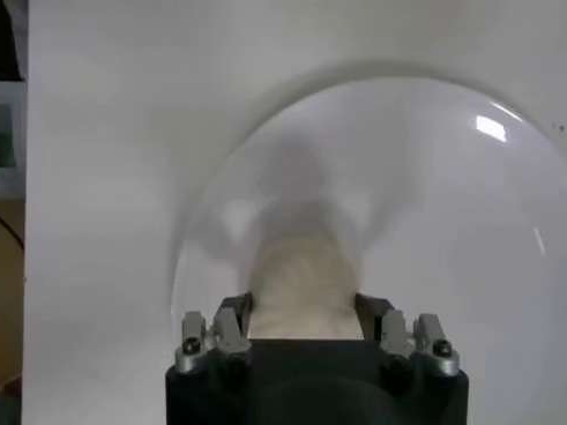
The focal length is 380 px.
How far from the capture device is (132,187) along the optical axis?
264 millimetres

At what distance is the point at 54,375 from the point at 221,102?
0.710 feet

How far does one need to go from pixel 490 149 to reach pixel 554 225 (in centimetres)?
7.7

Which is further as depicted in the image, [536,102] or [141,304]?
[536,102]

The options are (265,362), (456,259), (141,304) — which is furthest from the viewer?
(456,259)

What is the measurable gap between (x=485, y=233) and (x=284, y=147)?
165mm

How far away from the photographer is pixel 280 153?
0.257 metres

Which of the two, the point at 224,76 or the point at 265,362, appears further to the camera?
the point at 224,76

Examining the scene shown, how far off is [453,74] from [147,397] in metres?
0.324

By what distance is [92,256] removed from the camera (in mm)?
258

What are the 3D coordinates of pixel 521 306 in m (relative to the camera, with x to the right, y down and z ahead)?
(0.180, 0.071, 0.286)

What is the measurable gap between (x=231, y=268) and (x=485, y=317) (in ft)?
0.633

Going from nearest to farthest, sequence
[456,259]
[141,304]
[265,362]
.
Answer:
1. [265,362]
2. [141,304]
3. [456,259]

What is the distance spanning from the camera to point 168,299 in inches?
10.31

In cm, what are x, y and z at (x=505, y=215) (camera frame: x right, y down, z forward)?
(16.7, 0.2, 28.6)

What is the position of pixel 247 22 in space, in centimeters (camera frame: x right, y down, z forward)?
(-2.6, -13.8, 27.9)

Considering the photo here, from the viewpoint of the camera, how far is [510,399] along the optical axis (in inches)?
11.20

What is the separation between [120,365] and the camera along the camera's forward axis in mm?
256

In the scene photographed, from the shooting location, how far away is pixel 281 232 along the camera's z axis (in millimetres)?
266

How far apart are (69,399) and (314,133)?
0.792ft

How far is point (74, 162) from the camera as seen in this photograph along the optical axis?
261mm

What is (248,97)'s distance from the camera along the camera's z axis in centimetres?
27.6
